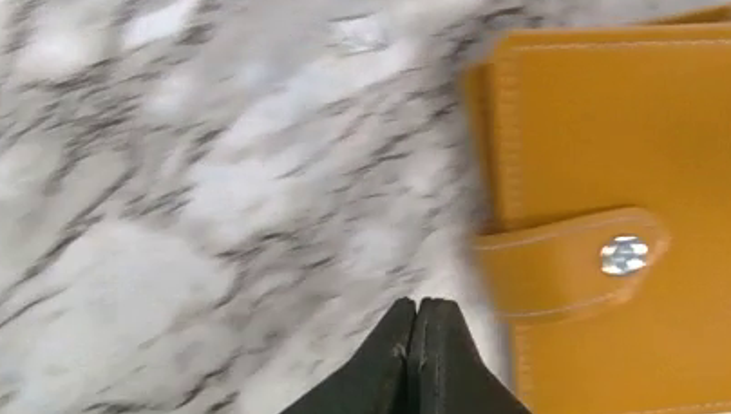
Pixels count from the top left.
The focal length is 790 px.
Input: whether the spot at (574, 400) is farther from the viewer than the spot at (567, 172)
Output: Yes
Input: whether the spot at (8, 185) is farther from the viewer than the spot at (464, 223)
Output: No
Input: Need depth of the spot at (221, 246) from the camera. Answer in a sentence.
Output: Along the camera's viewing axis, the spot at (221, 246) is 16 centimeters out.
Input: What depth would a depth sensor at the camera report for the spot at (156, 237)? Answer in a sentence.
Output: From the viewpoint of this photo, the spot at (156, 237) is 16 centimeters away.
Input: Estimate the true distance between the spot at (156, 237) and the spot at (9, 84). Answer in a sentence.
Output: The spot at (156, 237) and the spot at (9, 84) sit about 4 centimeters from each other.
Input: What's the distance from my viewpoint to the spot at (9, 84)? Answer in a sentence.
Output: Along the camera's viewing axis, the spot at (9, 84) is 14 centimeters out.
